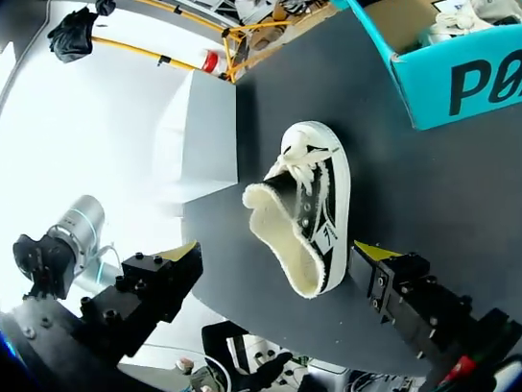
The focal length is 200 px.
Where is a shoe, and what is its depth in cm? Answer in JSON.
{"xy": [305, 200], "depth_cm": 22.7}
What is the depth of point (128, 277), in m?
0.061
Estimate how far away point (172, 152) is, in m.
0.674
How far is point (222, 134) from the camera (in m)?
0.470
